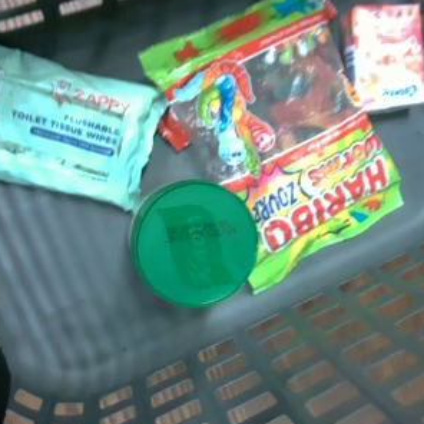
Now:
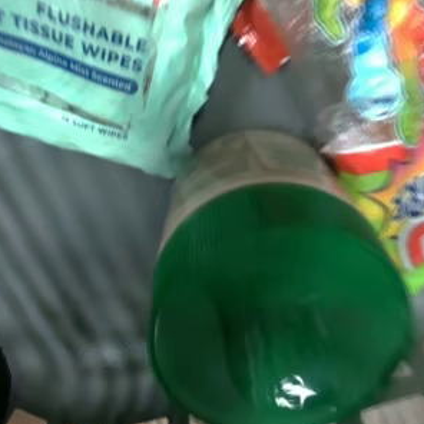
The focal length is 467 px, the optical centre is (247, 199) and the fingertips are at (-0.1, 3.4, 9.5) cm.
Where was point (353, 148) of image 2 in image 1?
[227, 180]
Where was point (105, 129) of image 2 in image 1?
[95, 177]
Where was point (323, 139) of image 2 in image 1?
[211, 180]
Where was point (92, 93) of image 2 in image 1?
[89, 157]
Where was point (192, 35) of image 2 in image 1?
[140, 128]
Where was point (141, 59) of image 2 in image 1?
[116, 138]
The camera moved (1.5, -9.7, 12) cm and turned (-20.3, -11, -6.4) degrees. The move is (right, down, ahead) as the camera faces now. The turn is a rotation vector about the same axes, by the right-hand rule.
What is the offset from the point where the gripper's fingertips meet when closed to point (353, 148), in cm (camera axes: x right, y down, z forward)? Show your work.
Same point in image 1: (227, 180)
Lens distortion: small
With the camera's turn undone = (227, 180) rotated by (20.3, 11, 6.4) degrees = (333, 6)
Shift in y = 6 - 148 = -142 px
Pixels from centre = 6 - 199 = -193 px
Depth = (focal length · move down - pixels from centre · move ahead) / shift = (467 · (-9.7) - (-193) · 12) / (-142) = (-4529.9 - (-2316)) / (-142) = -2213.9 / (-142) = 15.6 cm
Right of the camera = (x - centre x) · depth / focal length = (353 - 247) · 15.6 / 467 = 3.5 cm
Down from the camera = (y - centre y) · depth / focal length = (148 - 199) · 15.6 / 467 = -1.7 cm
Offset = (right, down, depth) - fingertips = (3.5, -1.7, 15.6) - (-0.1, 3.4, 9.5) = (3.6, -5.1, 6.1) cm
Between the fingers? no
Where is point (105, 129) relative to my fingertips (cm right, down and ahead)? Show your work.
Same point in image 1: (95, 177)
Lens distortion: small
With the camera's turn undone = (95, 177) rotated by (20.3, 11, 6.4) degrees = (194, -8)
Shift in y = -8 - 129 = -137 px
Pixels from centre = -8 - 199 = -207 px
Depth = (focal length · move down - pixels from centre · move ahead) / shift = (467 · (-9.7) - (-207) · 12) / (-137) = (-4529.9 - (-2484)) / (-137) = -2045.9 / (-137) = 14.9 cm
Right of the camera = (x - centre x) · depth / focal length = (105 - 247) · 14.9 / 467 = -4.5 cm
Down from the camera = (y - centre y) · depth / focal length = (129 - 199) · 14.9 / 467 = -2.2 cm
Offset = (right, down, depth) - fingertips = (-4.5, -2.2, 14.9) - (-0.1, 3.4, 9.5) = (-4.4, -5.6, 5.4) cm
Between the fingers? no
